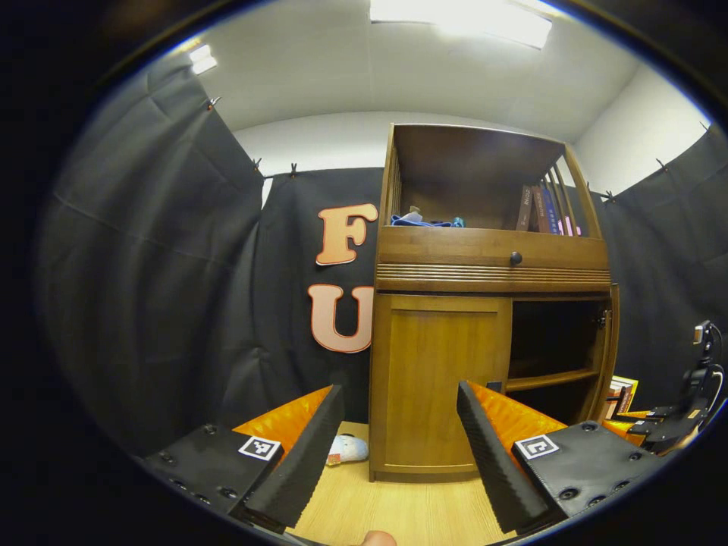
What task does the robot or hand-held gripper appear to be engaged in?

The open gripper appears to be facing the wooden furniture, possibly in preparation for handling something in or near it, although the exact task is unclear.

The spot at x=268, y=156 nearer to the lens than the shoe cabinet located at x=491, y=303? Answer yes or no.

No.

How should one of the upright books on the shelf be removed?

Grip its sides and pull gently.

what depth is the spot at x=314, y=230 at

About 111.3 cm from the camera.

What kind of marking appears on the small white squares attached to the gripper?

The white squares bear black, blocky patterns resembling fiducial markers.

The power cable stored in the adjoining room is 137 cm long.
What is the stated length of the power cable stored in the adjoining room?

137 cm

Camera-to-spot at x=327, y=236 range?

Around 109.7 cm.

The spot at x=304, y=233 vs the spot at x=205, y=338: is the first one farther from the camera? Answer yes or no.

Yes.

